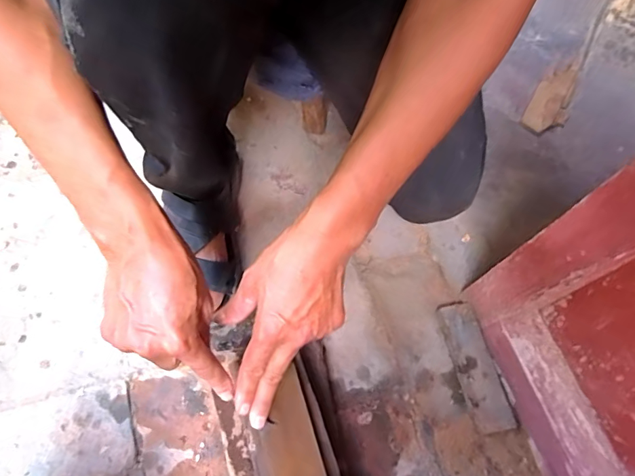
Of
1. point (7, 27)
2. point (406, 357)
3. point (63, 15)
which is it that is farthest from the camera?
point (406, 357)

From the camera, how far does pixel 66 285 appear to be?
0.58 m

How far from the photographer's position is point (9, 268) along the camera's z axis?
1.903 ft

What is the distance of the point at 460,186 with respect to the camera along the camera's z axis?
51.7cm

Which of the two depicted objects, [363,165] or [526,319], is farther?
[526,319]

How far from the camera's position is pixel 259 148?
728 mm

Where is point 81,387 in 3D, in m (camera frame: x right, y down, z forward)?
(-0.303, 0.192, 0.526)

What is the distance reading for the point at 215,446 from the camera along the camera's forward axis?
0.51 meters

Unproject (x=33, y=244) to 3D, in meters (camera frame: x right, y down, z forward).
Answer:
(-0.417, 0.009, 0.602)

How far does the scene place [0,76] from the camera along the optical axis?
292 millimetres

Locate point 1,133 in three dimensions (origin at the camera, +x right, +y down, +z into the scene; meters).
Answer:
(-0.525, -0.172, 0.683)

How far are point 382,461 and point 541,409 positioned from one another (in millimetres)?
197

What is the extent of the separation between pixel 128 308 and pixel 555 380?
0.50 metres

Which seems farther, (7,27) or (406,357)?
(406,357)

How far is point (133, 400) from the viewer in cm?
52.6

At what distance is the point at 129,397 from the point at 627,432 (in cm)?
57.7

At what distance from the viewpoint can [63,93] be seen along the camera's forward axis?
30.5 cm

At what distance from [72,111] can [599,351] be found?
22.65 inches

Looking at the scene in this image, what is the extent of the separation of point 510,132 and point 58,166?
721 mm

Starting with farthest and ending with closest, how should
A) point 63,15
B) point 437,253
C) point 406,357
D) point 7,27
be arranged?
point 437,253 > point 406,357 > point 7,27 > point 63,15

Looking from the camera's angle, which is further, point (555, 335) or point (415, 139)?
point (555, 335)

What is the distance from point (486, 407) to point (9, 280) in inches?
26.03

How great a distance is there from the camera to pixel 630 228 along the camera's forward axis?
1.233 ft
